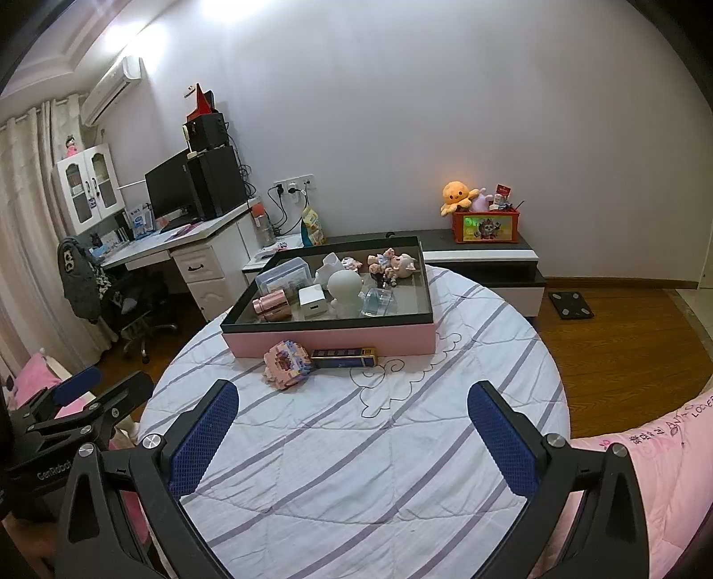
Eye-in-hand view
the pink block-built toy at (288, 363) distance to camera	0.32 m
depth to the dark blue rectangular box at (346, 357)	0.32 m
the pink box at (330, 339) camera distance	0.33 m
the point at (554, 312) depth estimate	1.26 m
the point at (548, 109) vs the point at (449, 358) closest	the point at (449, 358)
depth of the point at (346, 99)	1.12 m
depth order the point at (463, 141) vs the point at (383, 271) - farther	the point at (463, 141)
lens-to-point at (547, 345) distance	1.09 m
